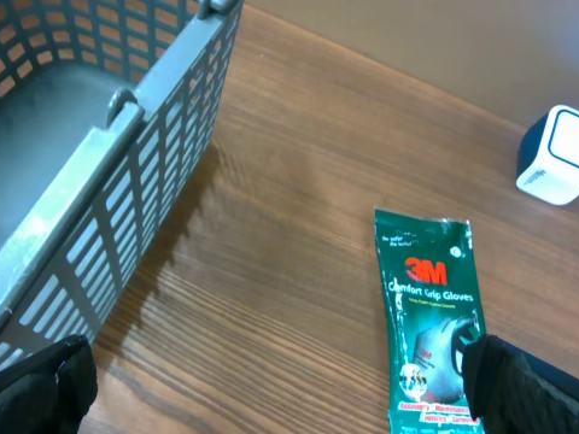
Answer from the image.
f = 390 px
depth at the surface at (452, 356)	43.4 cm.
the surface at (360, 334) distance to camera	44.1 cm.
the surface at (448, 46) camera range	63.7 cm.
front-most of the surface at (148, 358), the surface at (516, 301)	The surface at (148, 358).
the surface at (247, 350) vs the surface at (304, 115) nearer	The surface at (247, 350).
spatial distance the surface at (516, 301) to the surface at (452, 356)	14.5 cm.
